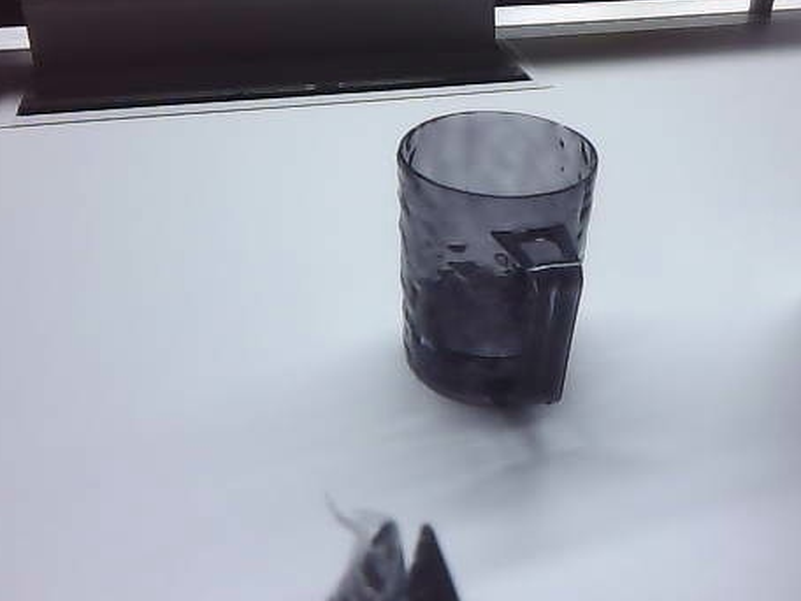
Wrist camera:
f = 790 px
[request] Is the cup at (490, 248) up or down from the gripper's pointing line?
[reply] down
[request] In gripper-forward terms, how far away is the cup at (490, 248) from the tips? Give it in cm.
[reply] 18.0 cm
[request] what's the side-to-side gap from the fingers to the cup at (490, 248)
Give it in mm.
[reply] right: 11 mm
